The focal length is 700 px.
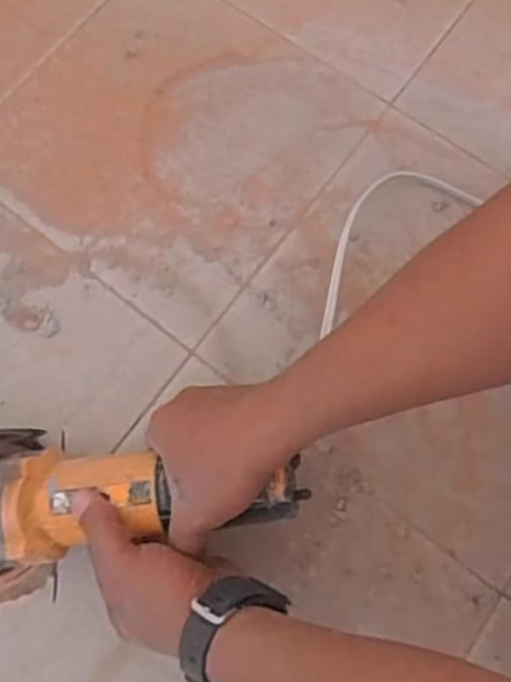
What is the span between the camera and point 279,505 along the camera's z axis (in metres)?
0.480

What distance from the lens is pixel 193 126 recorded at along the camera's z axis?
653 millimetres

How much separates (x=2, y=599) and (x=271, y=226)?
1.209ft

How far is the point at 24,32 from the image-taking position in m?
0.688

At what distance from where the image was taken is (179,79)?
0.661 meters

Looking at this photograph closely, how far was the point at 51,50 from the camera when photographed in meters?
0.685

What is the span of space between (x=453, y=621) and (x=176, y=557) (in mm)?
228

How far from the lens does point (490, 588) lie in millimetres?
563

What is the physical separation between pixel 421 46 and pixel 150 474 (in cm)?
48.4

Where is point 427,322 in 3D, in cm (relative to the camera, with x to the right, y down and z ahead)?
(8.8, -1.3, 35.9)

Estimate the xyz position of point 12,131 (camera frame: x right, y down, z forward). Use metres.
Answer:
(-0.237, -0.209, 0.660)

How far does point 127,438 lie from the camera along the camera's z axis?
0.592 meters

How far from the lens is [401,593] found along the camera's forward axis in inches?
22.16

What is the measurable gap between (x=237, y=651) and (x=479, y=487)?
265 millimetres

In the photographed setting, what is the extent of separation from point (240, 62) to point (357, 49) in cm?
11.9

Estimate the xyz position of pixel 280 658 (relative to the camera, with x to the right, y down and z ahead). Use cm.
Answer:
(1.2, 14.9, 37.0)

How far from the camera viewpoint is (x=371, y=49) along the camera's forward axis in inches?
26.17

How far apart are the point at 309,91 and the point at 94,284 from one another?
0.279 meters
